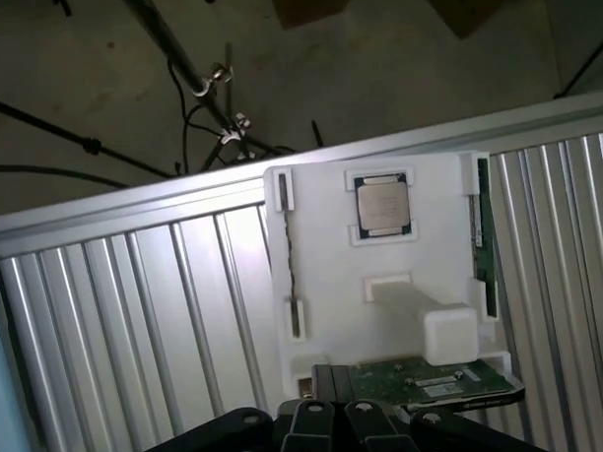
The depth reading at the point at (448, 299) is 34.5 centimetres.
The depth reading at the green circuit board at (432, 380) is 29.3 centimetres.
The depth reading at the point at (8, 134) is 115.3 centimetres.
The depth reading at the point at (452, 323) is 20.0 centimetres.
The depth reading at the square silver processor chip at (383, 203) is 32.7 centimetres.
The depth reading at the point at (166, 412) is 34.6 centimetres.
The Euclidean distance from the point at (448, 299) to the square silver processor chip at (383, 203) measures 10.7 centimetres.
